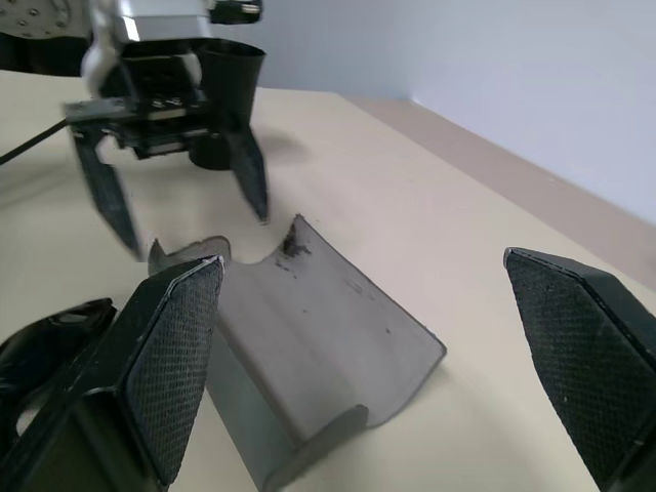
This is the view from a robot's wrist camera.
point [267, 380] depth estimate	21.8 cm
depth reading for point [118, 126]	21.6 cm
point [476, 414] vs point [120, 347] nearer camera	point [120, 347]
point [299, 469] camera distance	18.5 cm
point [178, 92] range from camera	21.8 cm
point [378, 448] depth from viewpoint	20.3 cm
d(point [378, 448], point [299, 469])	4.3 cm
